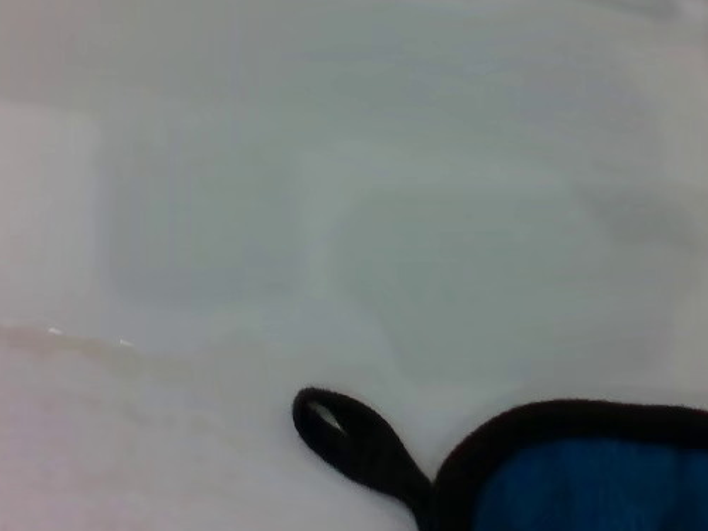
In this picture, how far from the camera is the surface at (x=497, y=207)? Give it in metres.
0.227 metres
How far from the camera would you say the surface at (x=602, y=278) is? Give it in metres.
0.219 metres
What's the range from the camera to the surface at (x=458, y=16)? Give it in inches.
10.3 inches
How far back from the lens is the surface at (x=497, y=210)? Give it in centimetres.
22.6 centimetres
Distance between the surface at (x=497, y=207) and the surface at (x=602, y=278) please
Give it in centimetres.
3.3 centimetres
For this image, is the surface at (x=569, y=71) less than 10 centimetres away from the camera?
no
